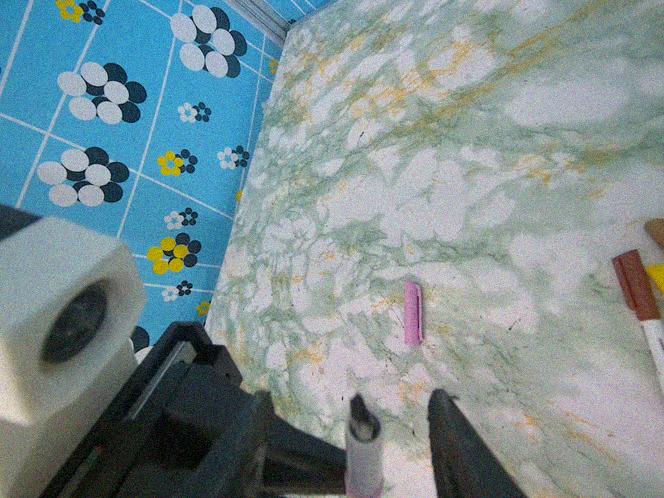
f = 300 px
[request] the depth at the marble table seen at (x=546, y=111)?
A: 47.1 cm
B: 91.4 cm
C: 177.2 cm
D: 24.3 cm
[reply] D
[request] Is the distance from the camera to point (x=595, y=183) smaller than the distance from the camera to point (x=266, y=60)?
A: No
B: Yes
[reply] B
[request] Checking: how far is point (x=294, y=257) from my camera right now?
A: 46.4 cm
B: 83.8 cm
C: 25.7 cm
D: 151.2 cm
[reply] A
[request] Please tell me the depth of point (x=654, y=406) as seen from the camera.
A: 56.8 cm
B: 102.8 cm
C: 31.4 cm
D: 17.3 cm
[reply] D
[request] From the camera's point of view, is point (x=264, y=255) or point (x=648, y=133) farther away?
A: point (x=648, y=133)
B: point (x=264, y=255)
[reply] B
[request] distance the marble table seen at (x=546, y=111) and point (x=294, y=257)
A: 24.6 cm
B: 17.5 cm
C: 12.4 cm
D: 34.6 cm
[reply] D
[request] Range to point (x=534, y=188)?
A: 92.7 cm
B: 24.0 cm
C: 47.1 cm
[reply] B
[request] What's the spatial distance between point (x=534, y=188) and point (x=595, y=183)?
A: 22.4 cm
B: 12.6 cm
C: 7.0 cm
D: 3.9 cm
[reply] D
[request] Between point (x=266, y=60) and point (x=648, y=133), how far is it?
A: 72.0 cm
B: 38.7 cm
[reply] A
